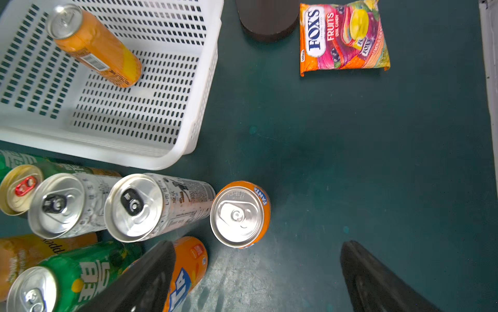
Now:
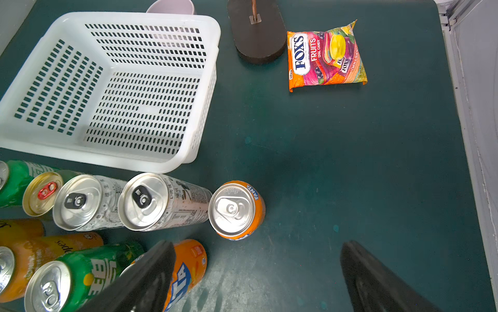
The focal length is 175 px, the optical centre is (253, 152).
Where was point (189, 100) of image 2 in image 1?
[187, 82]
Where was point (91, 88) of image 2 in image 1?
[75, 65]
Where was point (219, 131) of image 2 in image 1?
[221, 119]
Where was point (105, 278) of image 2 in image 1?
[97, 281]
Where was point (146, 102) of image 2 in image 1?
[139, 83]
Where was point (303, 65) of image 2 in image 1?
[318, 45]
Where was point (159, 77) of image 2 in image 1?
[153, 54]
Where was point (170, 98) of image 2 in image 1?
[165, 80]
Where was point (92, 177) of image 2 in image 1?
[73, 176]
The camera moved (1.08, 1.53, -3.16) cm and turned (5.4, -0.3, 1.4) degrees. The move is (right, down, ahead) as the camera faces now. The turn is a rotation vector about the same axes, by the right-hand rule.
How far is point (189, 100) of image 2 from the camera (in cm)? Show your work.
In image 1: (187, 82)
Lens distortion: small
Corrected for the turn = (187, 82) rotated by (-5.4, 0.3, -1.4) degrees = (189, 102)
Parallax in y = 102 - 100 = 2 px, too small to triangulate
Depth ≈ 39.7 cm
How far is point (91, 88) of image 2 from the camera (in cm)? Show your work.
In image 1: (75, 65)
Lens distortion: small, but non-square pixels can throw off triangulation
Depth ≈ 39.4 cm
